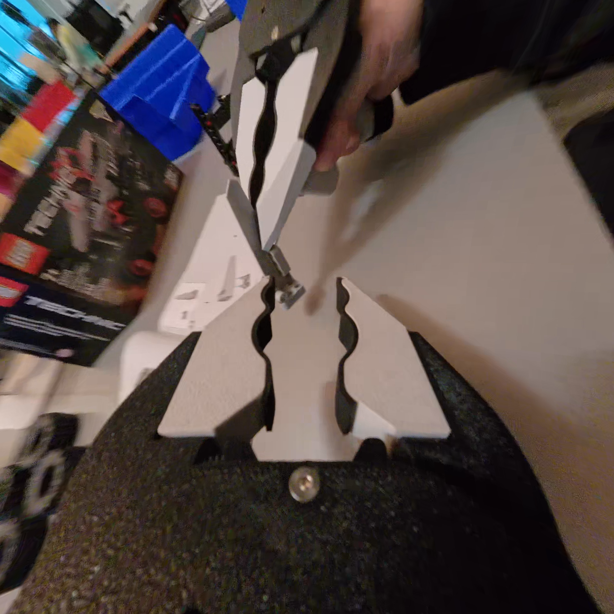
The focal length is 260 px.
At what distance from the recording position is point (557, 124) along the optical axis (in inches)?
7.06

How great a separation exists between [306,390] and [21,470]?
34.4 cm

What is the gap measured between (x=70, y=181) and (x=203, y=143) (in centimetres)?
23.4

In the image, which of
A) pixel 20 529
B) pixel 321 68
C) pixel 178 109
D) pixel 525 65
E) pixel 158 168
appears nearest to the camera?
pixel 321 68

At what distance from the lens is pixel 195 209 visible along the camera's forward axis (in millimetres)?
365

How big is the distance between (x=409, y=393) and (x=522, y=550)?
1.34 inches

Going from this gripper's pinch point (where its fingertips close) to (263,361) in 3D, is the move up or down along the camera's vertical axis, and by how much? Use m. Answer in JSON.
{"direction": "down", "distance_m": 0.032}

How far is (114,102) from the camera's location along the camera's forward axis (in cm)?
57.4

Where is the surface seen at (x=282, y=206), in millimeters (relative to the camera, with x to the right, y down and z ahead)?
(-14, -59, 151)

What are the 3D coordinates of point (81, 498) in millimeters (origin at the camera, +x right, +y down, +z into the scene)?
(-45, 38, 51)

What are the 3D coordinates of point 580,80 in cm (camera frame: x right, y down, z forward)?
(19.2, -15.9, 18.1)

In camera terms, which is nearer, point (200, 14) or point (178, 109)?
point (178, 109)

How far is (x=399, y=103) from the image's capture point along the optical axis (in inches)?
9.80

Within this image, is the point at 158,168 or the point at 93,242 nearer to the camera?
the point at 93,242

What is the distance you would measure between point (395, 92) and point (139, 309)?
14.89 inches

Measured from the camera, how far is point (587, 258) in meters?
0.135

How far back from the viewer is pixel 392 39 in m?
0.143

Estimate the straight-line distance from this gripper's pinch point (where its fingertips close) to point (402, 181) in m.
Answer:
0.132

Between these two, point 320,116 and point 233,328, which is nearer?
point 233,328

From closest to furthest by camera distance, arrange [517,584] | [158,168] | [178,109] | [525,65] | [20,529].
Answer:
[517,584] < [525,65] < [20,529] < [158,168] < [178,109]

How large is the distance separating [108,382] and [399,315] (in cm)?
32.9

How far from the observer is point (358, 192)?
0.230 metres

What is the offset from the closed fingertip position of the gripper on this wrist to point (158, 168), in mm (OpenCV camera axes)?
(-225, -195, 236)

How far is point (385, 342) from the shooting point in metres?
0.090

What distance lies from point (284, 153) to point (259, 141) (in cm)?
3.2

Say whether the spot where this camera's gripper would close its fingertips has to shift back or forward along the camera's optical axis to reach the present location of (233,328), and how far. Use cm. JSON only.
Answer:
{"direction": "back", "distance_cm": 5.6}

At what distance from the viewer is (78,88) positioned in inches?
141.41
